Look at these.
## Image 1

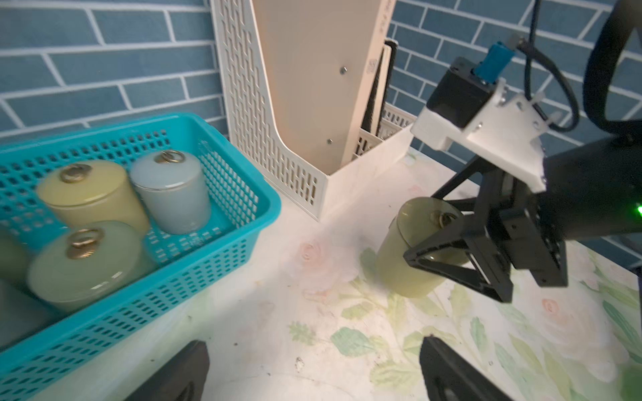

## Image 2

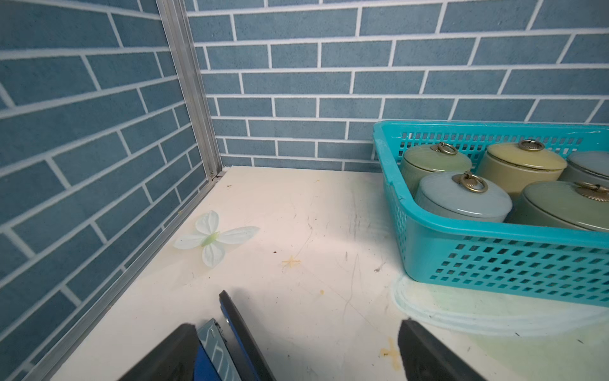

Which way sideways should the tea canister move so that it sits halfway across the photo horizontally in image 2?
left

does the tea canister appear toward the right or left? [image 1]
left

